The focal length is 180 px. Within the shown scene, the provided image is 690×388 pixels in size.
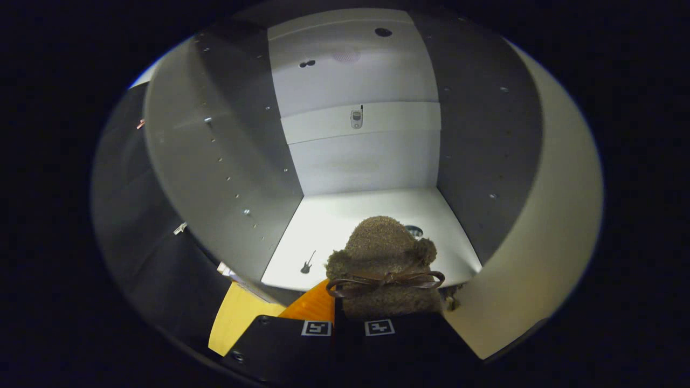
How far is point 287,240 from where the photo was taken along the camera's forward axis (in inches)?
12.11

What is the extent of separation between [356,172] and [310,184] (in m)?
0.118

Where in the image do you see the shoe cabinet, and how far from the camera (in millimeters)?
(227,161), 190 millimeters

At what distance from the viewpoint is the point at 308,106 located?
12.24 inches

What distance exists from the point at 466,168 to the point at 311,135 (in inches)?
12.33

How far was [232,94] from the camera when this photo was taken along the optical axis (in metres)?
0.172

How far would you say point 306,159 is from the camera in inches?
15.45

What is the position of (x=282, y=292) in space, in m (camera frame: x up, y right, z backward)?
(-0.200, -0.128, -0.279)

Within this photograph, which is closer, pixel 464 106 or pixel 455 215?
pixel 464 106

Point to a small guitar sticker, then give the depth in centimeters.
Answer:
(306,264), 25.2 centimeters

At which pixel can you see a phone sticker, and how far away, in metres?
[356, 117], 0.321 metres

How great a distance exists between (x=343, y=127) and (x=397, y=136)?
113 mm

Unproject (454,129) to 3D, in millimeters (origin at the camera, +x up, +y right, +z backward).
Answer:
(148, 189, -253)

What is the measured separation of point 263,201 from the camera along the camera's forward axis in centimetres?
27.6

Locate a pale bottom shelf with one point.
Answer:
[345, 221]

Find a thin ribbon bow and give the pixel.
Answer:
[385,280]

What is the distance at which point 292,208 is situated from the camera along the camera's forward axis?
379mm

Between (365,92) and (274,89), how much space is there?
194mm

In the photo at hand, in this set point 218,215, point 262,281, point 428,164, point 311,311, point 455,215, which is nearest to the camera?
point 311,311

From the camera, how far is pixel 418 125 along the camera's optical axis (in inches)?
12.39

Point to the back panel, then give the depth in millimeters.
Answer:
(361, 156), 378 millimeters

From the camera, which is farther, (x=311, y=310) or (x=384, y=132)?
(x=384, y=132)

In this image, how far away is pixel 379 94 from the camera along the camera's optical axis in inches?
11.12
